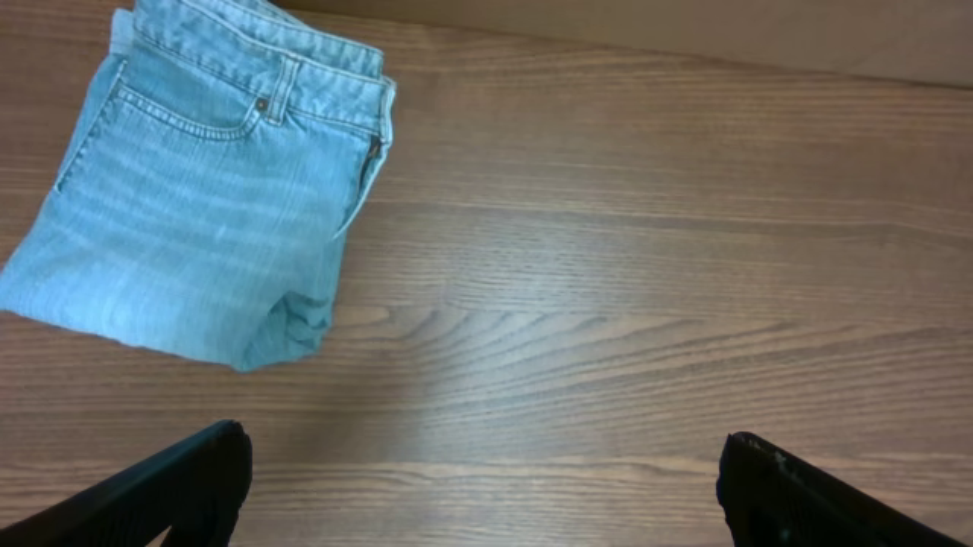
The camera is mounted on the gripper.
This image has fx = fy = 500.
Query: Report the distance the denim shorts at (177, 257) lies ahead of the fingertips along the gripper's heading.
Result: Around 9.4 in.
Query: The denim shorts sideways from the fingers: how far?
Result: Left 8.5 in.
